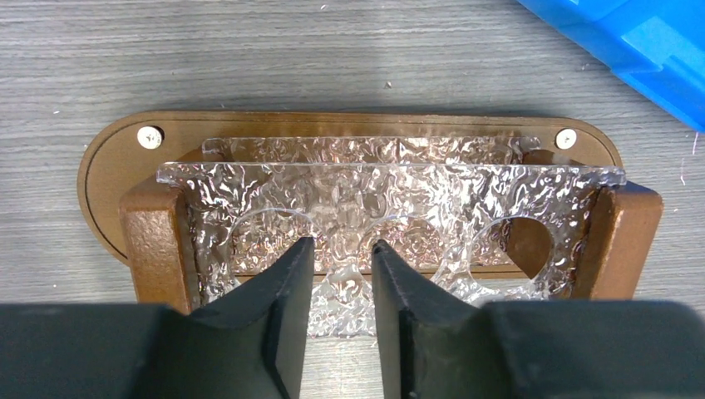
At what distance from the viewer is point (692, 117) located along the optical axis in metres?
0.198

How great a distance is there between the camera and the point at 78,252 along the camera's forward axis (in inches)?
9.08

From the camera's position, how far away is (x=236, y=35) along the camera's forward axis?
0.633ft

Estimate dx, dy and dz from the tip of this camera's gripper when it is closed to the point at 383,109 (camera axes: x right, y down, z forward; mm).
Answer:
(24, -74, 63)

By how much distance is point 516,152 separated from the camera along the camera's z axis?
19.4cm

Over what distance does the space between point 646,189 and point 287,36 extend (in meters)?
0.180

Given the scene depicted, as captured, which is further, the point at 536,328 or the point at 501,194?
the point at 501,194

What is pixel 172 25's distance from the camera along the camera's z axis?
18.9 cm

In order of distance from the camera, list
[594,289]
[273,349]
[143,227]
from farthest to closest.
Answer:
1. [594,289]
2. [143,227]
3. [273,349]

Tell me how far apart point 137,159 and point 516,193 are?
0.182 m

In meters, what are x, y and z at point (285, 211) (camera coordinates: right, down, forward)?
(-0.023, 0.003, 0.133)

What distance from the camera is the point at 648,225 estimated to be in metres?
0.131

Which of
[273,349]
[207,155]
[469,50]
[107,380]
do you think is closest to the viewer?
[107,380]

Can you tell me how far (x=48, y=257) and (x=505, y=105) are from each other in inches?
12.00

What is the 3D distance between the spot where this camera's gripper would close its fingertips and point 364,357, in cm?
16.4

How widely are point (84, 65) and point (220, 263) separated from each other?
0.149 meters

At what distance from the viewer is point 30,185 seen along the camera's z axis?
21.4 cm

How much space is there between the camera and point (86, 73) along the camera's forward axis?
0.195 metres

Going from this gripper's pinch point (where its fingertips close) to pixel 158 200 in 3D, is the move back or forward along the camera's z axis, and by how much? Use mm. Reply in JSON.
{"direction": "back", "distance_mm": 34}

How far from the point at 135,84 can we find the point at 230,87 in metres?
0.052

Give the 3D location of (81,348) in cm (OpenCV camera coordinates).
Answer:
(-2.4, 1.3, 3.2)

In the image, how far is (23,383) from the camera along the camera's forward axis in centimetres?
3.0

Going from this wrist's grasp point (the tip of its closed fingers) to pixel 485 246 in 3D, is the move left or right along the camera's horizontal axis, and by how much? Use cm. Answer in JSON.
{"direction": "right", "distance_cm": 6.4}

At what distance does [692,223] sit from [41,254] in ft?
1.464

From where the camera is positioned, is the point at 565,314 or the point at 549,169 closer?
the point at 565,314

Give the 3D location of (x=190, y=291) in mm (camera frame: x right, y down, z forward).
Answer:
(-57, 31, 129)
